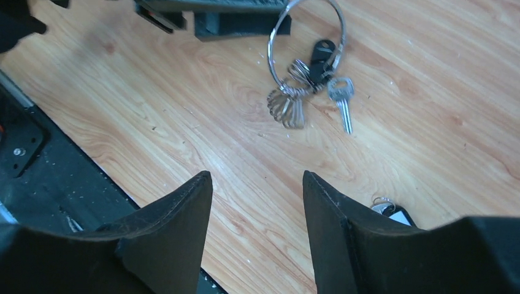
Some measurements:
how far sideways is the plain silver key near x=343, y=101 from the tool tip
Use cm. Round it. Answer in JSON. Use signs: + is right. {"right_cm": 9}
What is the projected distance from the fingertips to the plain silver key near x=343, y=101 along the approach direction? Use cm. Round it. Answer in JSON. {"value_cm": 11}
